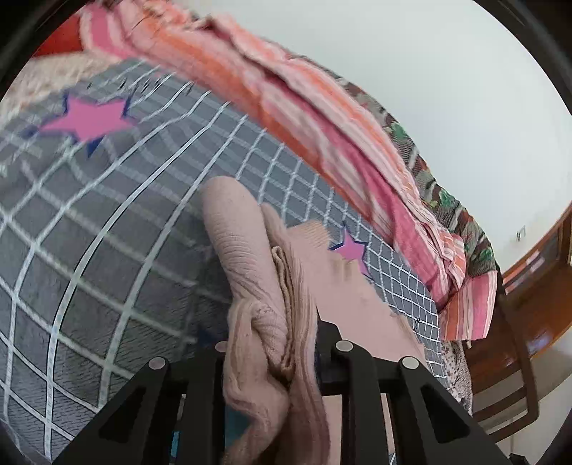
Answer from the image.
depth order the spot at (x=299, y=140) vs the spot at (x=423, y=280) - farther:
the spot at (x=423, y=280)
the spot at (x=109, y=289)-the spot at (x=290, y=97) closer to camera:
the spot at (x=109, y=289)
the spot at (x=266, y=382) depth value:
0.075m
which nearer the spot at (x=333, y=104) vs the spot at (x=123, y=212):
the spot at (x=123, y=212)
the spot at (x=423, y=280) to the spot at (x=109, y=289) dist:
0.695m
